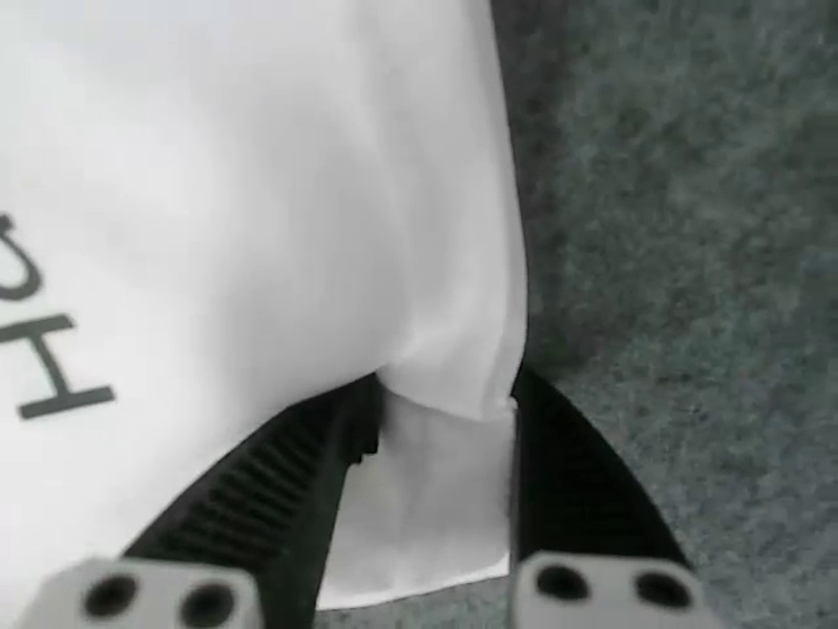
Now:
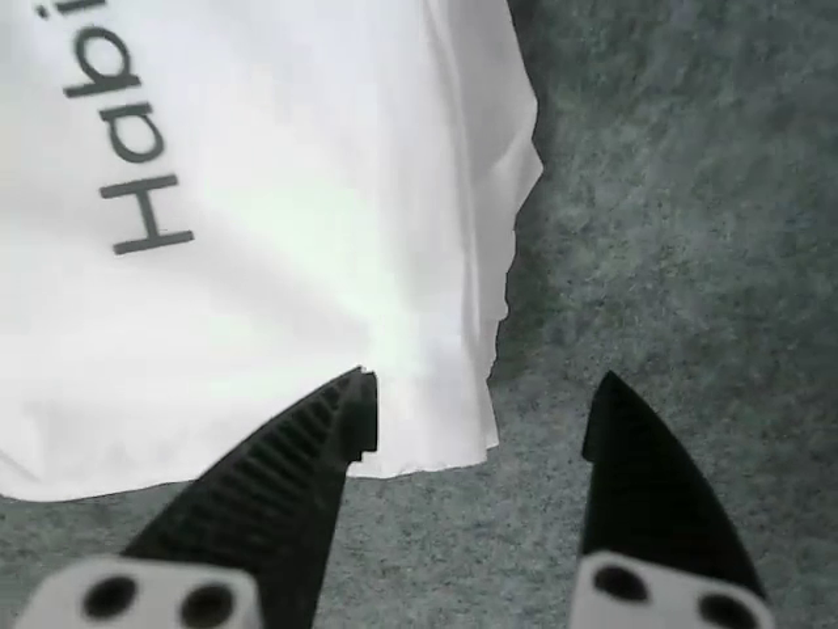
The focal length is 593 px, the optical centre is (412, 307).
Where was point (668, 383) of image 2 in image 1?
[722, 329]
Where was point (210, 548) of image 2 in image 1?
on the gripper
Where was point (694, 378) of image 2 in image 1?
[762, 307]
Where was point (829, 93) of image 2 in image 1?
out of view
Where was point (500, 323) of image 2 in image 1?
moved
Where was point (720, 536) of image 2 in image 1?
on the gripper
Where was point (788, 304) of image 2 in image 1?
out of view
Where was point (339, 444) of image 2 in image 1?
on the gripper
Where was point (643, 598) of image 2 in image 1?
on the gripper
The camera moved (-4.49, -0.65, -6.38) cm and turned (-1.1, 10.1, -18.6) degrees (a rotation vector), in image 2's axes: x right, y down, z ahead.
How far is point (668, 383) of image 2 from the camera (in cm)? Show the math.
Same point in image 1: (722, 329)
Lens distortion: small
With the camera's turn undone = (722, 329) rotated by (1.1, -10.1, 18.6) degrees = (581, 391)
Shift in x = 581 - 668 = -87 px
Pixels from centre = 581 - 412 = 169 px
Depth = (focal length * move right - pixels from centre * move ahead) / shift = (593 * (-4.49) - 169 * (-6.38)) / (-87) = (-2662.57 - (-1078.22)) / (-87) = -1584.35 / (-87) = 18.2 cm
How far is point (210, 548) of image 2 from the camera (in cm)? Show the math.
Same point in image 1: it moves with the camera, so can't triangulate
Depth: about 8.2 cm
